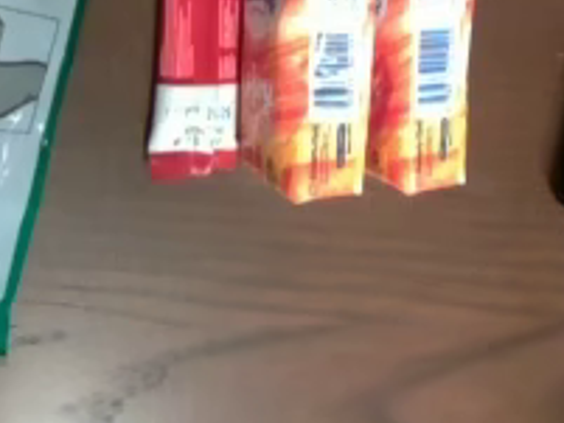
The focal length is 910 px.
**the depth at pixel <366, 57>?
1: 281 mm
2: 66 mm
3: 136 mm**
1

**For this photo, is pixel <228, 152> or pixel <427, 289> closer to the camera?
1: pixel <228, 152>
2: pixel <427, 289>**
1

**Based on this photo, what's the distance between pixel <321, 292> and pixel <172, 35>?
1: 58 mm
2: 122 mm**
2

**Find the depth of pixel <422, 287>.
1: 235 mm
2: 145 mm
3: 379 mm**
3

**i need the depth for pixel <220, 385>
1: 228 mm
2: 144 mm
3: 360 mm**
3

**Please report the distance between the lens and pixel <172, 35>.
1: 300 mm
2: 148 mm
3: 104 mm
4: 211 mm**
1

**How far apart are pixel <220, 385> and pixel <427, 289> in real space, point to point?
1: 44 mm
2: 93 mm**
2

**What distance is pixel <321, 292> from the camera at?
1: 717 mm
2: 259 mm
3: 363 mm
4: 510 mm**
3

